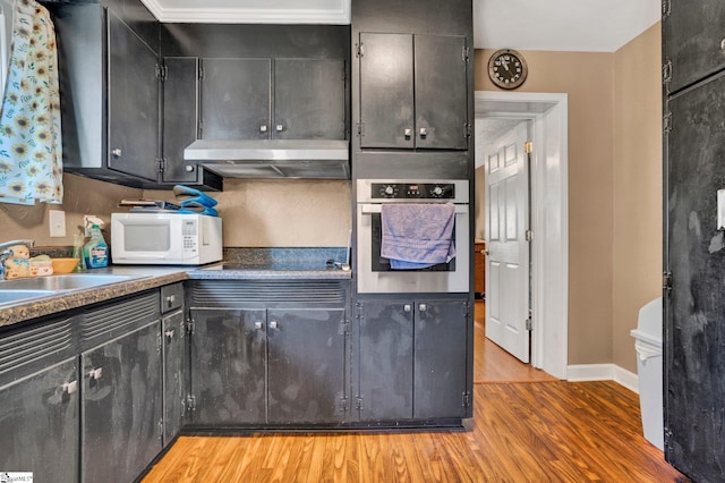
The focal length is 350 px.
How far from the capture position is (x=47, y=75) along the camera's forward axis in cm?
153

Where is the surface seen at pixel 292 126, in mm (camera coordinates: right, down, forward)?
(-419, -691, 2078)

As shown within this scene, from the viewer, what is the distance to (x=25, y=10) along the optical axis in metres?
1.46

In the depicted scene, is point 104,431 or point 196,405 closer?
point 104,431

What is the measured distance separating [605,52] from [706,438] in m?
2.52

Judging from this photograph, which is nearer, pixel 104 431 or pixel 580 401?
pixel 104 431

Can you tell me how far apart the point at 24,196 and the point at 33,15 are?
781mm

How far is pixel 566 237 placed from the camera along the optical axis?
8.33 feet

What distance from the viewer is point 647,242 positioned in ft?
7.52

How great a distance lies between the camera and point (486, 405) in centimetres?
219

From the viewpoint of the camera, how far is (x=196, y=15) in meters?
2.05

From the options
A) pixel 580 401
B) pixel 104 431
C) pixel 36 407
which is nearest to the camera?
pixel 36 407

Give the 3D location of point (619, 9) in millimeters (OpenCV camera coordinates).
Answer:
(1592, -1437, 2145)

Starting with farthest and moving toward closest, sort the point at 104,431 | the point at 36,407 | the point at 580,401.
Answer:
the point at 580,401, the point at 104,431, the point at 36,407

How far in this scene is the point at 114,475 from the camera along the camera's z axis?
1322 millimetres

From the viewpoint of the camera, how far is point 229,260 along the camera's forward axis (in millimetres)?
2393

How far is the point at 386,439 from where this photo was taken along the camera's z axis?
1836mm

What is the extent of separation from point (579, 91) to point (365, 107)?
1771 mm

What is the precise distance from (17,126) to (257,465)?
1.81m

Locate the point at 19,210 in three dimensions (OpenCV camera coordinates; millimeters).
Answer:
(-1559, -142, 1572)

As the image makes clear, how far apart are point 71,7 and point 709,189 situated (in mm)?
2829

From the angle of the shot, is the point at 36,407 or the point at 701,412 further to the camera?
the point at 701,412

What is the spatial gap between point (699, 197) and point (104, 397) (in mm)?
2367
